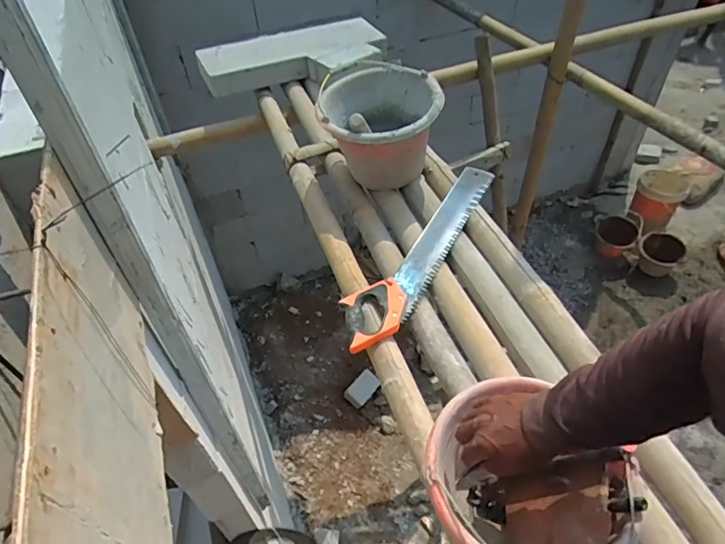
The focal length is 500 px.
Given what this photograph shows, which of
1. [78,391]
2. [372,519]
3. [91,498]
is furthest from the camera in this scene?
[372,519]

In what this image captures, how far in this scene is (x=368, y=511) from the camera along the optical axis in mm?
2587

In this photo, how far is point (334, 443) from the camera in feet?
9.262

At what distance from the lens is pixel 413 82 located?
1160 millimetres

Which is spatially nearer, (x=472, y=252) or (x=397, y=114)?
(x=472, y=252)

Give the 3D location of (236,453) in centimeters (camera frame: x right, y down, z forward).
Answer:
(-26.0, 37.6, 103.0)

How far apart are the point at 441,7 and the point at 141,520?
7.562 ft

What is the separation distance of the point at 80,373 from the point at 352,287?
2.262 feet

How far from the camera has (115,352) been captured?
47.6cm

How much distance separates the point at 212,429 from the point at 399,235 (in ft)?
1.936

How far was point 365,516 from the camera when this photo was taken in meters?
2.559

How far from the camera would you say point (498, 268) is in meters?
1.024

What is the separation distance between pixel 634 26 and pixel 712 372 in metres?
1.582

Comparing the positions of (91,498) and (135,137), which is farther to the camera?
(135,137)

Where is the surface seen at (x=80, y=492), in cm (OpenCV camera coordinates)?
(-17.7, 13.9, 31.3)

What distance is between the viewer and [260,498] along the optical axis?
1197mm

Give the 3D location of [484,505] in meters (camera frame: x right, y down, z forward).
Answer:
(0.173, 0.332, 0.708)

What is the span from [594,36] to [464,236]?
1005mm

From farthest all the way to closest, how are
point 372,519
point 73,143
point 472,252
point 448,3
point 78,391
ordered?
point 372,519, point 448,3, point 472,252, point 73,143, point 78,391

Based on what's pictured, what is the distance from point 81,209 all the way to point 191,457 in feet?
1.504

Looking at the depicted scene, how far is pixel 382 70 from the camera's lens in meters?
1.181

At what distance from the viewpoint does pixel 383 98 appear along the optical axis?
4.105 ft

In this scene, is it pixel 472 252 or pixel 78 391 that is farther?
pixel 472 252
